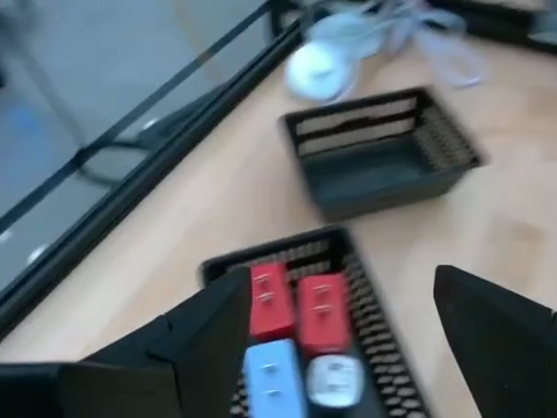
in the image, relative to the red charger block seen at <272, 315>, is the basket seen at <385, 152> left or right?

Right.

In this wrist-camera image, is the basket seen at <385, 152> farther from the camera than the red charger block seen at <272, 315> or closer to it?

Farther.

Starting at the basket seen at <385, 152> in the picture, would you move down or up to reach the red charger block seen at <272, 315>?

Down.

